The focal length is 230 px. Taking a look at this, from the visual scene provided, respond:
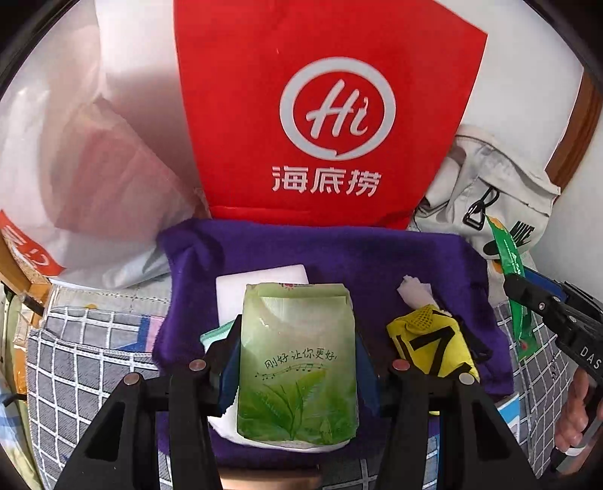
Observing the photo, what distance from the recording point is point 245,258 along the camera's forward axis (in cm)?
22.8

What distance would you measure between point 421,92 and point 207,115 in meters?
0.16

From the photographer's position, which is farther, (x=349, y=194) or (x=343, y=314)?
(x=349, y=194)

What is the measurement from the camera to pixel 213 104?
0.417ft

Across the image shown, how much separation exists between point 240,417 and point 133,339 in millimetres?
169

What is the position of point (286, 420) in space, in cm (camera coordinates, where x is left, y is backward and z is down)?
(0.5, -8.2, 6.7)

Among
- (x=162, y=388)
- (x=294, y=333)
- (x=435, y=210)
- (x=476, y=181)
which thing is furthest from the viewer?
(x=435, y=210)

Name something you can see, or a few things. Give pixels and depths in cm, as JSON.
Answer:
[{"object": "yellow pouch", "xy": [433, 347], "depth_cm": 17.8}, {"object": "pale green tissue pack", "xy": [298, 369], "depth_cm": 9.0}, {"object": "purple cloth", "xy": [339, 260], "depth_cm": 24.4}, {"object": "red paper bag", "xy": [332, 112], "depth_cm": 13.7}]

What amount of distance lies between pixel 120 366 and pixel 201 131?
0.23 m

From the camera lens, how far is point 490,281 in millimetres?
267

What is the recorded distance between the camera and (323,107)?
13.4 cm

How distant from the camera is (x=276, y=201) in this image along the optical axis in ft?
0.69

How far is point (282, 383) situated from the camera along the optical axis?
8.7 centimetres

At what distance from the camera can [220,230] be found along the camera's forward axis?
217mm

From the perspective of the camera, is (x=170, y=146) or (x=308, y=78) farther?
(x=170, y=146)

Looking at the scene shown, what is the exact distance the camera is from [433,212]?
265 millimetres

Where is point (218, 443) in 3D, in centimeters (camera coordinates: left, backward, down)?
(5.7, -12.2, 13.1)

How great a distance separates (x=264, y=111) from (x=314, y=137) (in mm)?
42
